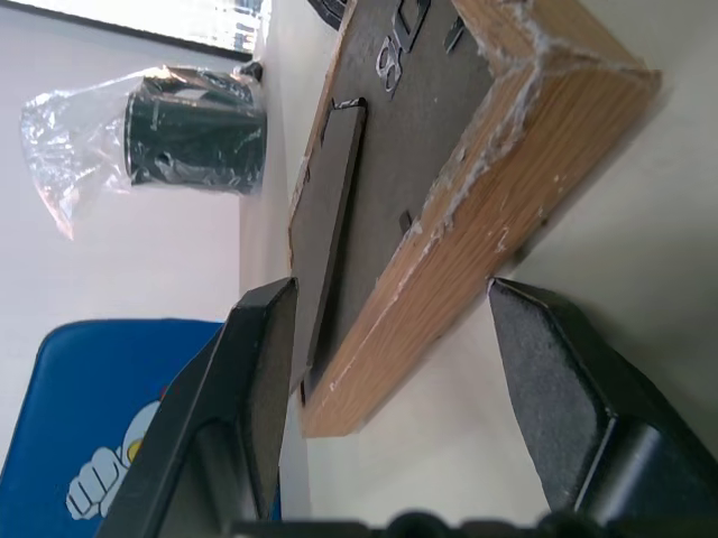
### Work out how much farther the surface at (368, 48) lies from the camera than the surface at (548, 285) does.
5.7 centimetres

### Let me know the depth of the surface at (457, 185).
7.8 centimetres

### Is the surface at (467, 313) or the surface at (436, 100) the nearer one?
The surface at (436, 100)

